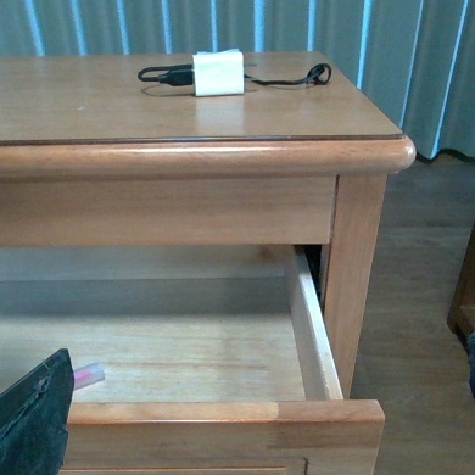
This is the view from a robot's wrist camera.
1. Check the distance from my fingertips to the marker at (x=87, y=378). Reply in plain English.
The marker at (x=87, y=378) is 34.1 cm away.
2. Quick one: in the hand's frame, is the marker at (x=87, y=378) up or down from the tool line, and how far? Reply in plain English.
Move the gripper 22.6 cm down.
